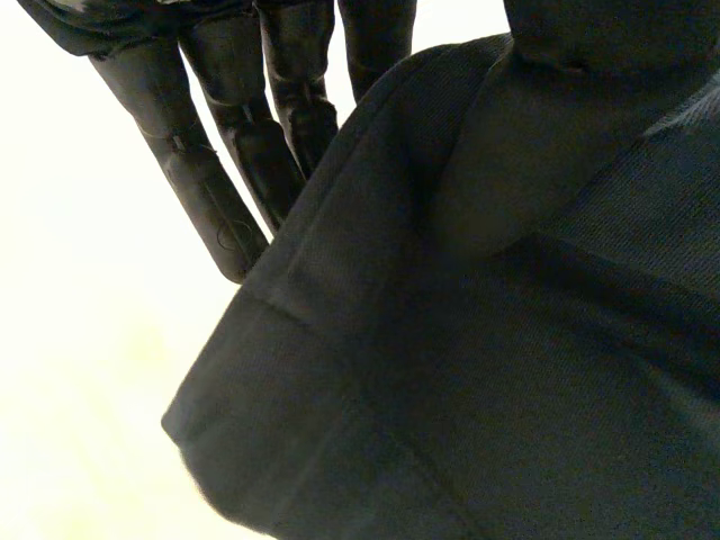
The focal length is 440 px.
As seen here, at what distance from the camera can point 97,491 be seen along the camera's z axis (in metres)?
0.445

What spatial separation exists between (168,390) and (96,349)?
0.290 feet

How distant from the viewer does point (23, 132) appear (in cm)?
49.8

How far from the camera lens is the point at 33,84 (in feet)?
1.676

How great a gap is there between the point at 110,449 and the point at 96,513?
0.062 meters

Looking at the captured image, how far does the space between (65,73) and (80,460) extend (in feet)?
1.445

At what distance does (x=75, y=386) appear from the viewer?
1.505ft

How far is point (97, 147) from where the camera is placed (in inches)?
20.08

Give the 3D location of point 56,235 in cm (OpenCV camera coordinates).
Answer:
(-33.6, -4.2, 48.3)

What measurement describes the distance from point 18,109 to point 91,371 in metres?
0.314

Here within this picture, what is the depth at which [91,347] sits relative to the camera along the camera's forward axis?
469mm

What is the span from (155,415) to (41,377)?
0.122 m

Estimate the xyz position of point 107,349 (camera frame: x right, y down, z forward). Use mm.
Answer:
(-272, 81, 471)

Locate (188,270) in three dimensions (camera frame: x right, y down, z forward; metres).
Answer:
(-0.197, -0.004, 0.502)

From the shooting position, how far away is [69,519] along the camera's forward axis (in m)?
0.436

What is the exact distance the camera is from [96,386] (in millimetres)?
462

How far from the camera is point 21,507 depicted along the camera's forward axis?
43.0 centimetres

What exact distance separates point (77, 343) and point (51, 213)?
0.150 meters
